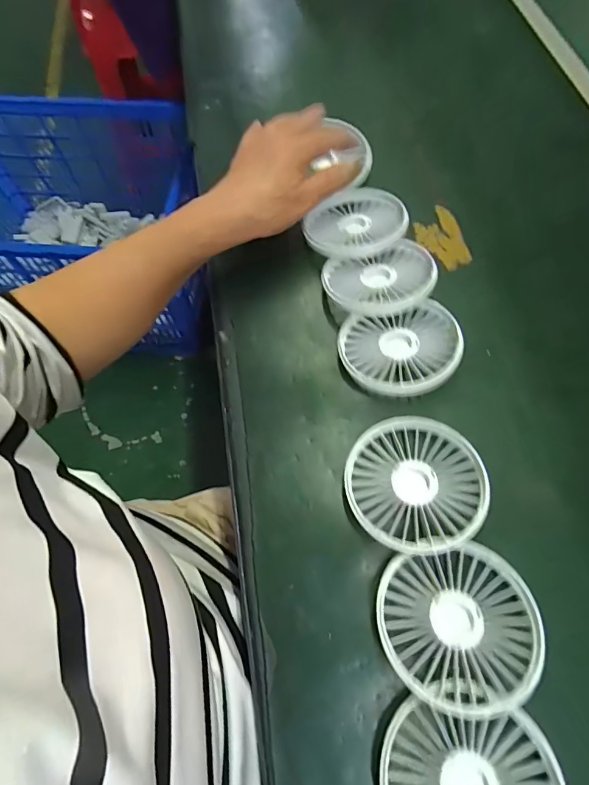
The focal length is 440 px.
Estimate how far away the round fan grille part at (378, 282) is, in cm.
35.4
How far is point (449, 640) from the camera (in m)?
0.240
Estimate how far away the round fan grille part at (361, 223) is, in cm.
38.9
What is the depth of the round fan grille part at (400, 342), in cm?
32.8
